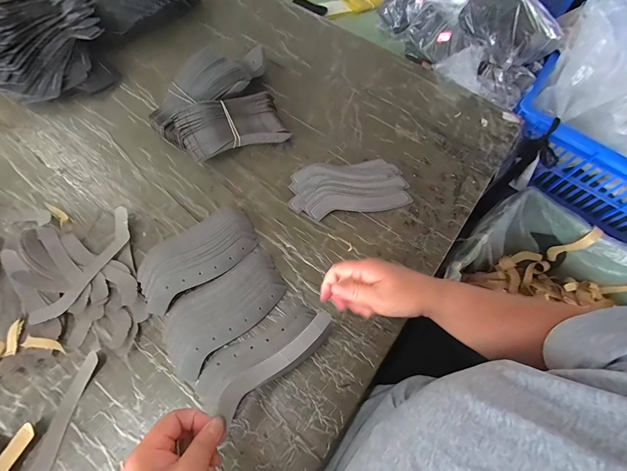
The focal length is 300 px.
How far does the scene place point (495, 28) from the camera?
0.559m

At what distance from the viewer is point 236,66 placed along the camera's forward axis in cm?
51.0

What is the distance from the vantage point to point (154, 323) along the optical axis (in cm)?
40.3

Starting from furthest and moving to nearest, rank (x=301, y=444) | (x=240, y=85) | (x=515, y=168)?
(x=515, y=168), (x=240, y=85), (x=301, y=444)

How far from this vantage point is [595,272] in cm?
62.9

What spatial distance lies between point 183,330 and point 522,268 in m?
0.774

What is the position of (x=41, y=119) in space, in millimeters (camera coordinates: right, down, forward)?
(-489, -208, 545)

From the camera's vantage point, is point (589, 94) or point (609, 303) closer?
point (589, 94)

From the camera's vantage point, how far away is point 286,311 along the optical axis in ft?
1.352

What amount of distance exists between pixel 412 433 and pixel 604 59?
0.622 m

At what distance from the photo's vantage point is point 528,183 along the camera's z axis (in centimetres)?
63.0

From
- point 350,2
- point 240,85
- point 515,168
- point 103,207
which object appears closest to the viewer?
point 103,207

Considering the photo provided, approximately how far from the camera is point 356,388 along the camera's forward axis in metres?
0.374

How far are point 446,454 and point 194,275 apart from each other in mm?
340

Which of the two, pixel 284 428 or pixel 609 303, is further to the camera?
pixel 609 303

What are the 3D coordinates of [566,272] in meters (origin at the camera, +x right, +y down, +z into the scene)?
(0.566, 0.082, 0.676)

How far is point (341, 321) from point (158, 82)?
577 millimetres

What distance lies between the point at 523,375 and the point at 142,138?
2.055 feet

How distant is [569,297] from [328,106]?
25.93 inches

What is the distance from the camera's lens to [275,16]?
2.281 feet

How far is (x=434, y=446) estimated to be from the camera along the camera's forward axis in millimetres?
229

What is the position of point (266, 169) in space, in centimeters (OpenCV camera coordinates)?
(-8.1, -11.3, 52.1)
